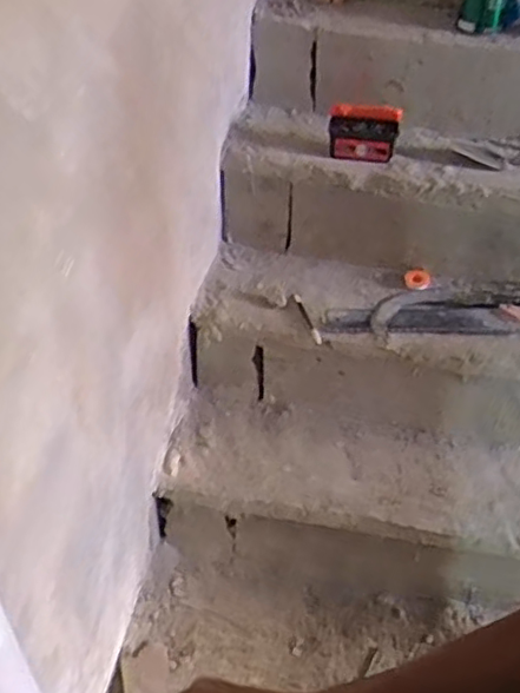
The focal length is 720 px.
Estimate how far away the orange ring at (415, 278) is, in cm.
153.9
